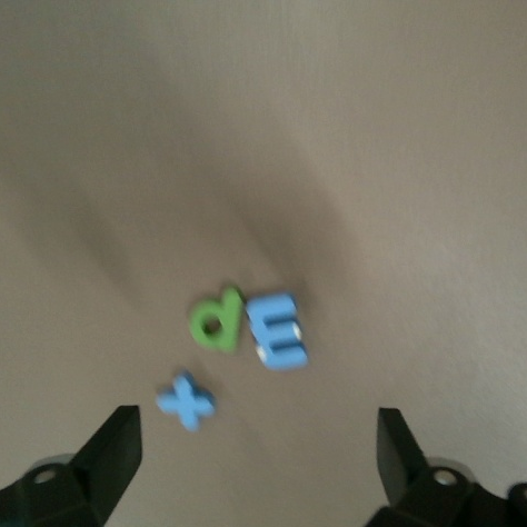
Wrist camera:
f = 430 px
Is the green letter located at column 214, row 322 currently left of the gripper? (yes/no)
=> Yes
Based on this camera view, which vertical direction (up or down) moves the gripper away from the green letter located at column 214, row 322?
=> Down
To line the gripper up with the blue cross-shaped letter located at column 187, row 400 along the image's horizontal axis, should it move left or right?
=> Left
